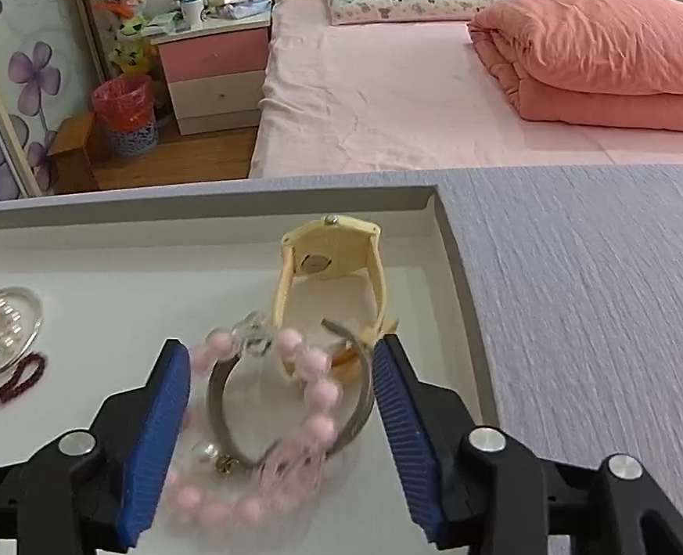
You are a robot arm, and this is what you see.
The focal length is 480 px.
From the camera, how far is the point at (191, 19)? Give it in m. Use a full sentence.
The distance from the camera to the point at (191, 19) is 1.618 m.
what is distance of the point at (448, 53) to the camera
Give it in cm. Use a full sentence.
Looking through the camera, the point at (448, 53) is about 126.0 cm away.
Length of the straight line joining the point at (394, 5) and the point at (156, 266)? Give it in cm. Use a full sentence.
The direct distance between the point at (394, 5) and the point at (156, 266) works out to 150.4 cm.
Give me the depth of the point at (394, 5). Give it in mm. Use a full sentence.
In camera coordinates, the point at (394, 5) has a depth of 1427 mm.
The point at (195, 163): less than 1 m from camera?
No
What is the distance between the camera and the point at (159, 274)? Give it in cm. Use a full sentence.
From the viewpoint of this photo, the point at (159, 274) is 25.3 cm away.
